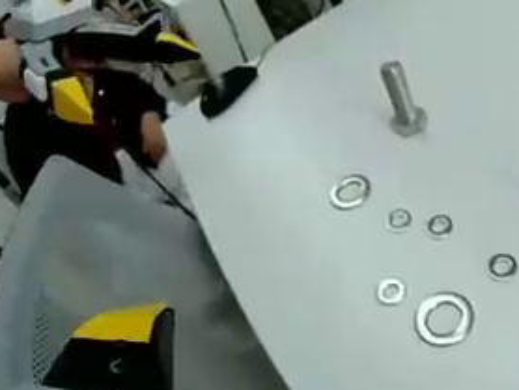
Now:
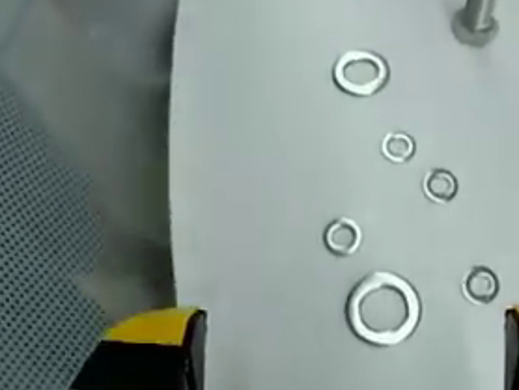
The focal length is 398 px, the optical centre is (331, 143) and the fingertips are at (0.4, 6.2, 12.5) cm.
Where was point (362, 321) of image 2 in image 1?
[433, 334]
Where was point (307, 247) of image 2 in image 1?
[369, 311]
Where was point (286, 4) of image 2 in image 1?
[276, 176]
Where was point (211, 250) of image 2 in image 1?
[304, 349]
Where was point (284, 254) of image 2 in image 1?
[355, 325]
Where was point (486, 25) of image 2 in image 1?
[415, 114]
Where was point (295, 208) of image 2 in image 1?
[349, 292]
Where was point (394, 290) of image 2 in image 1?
[446, 303]
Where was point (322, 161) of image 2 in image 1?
[352, 256]
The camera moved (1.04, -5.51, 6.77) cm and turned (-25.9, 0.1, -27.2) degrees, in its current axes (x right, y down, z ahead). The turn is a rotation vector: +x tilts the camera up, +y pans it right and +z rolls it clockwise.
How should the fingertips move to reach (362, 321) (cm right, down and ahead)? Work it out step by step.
Same point in image 1: (433, 334)
Lens distortion: too large to triangulate
Depth by eye ~ 17.0 cm
Right of the camera ~ 1.4 cm
Down from the camera ~ 8.2 cm
From the fingertips = (right, down, depth) - fingertips = (1.4, 8.2, 17.0) - (0.4, 6.2, 12.5) = (1.0, 2.0, 4.5) cm
Between the fingers? no
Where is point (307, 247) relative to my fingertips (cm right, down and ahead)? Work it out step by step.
Same point in image 1: (369, 311)
Lens distortion: too large to triangulate
Depth by eye ~ 19.1 cm
Right of the camera = (x - centre x) * depth / focal length = (307 - 331) * 19.1 / 398 = -1.2 cm
Down from the camera = (y - centre y) * depth / focal length = (247 - 143) * 19.1 / 398 = 5.0 cm
From the fingertips = (right, down, depth) - fingertips = (-1.2, 5.0, 19.1) - (0.4, 6.2, 12.5) = (-1.6, -1.2, 6.6) cm
Between the fingers? no
